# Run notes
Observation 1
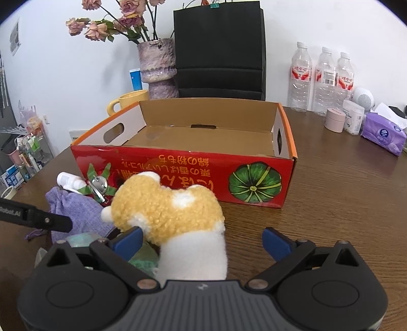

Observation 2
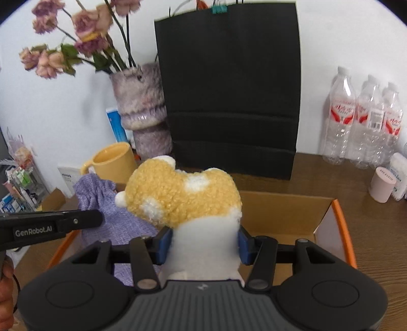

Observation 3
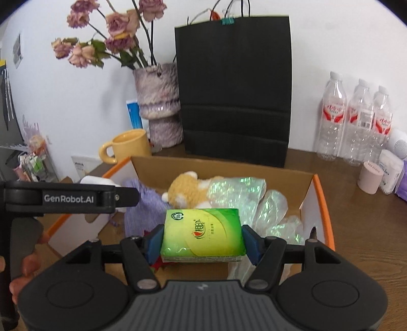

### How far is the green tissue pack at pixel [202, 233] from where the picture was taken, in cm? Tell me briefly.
12.8 cm, roughly.

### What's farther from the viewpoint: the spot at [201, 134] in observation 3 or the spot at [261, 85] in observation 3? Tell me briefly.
The spot at [201, 134] in observation 3, by depth.

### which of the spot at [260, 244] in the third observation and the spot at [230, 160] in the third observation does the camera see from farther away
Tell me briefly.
The spot at [230, 160] in the third observation is the farther one.

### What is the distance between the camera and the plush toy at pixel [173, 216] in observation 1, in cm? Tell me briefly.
Close to 14.6 cm.

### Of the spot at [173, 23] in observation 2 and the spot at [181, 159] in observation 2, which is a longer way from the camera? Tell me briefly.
Probably the spot at [181, 159] in observation 2.

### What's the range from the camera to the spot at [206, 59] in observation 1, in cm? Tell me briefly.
The camera is 44.2 cm from the spot at [206, 59] in observation 1.

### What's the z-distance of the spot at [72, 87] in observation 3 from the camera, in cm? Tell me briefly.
It's roughly 70.9 cm from the lens.

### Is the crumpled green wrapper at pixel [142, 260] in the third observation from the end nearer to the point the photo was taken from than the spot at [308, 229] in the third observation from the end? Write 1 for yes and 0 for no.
1

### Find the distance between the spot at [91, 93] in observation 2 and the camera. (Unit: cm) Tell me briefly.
Close to 53.7 cm.

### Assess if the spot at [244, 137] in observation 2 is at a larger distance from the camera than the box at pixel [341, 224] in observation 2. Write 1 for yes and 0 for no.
1

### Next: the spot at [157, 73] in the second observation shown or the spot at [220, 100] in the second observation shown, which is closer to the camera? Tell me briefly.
It looks like the spot at [220, 100] in the second observation shown is nearer.

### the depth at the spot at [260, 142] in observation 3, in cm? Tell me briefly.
Its depth is about 38.8 cm.

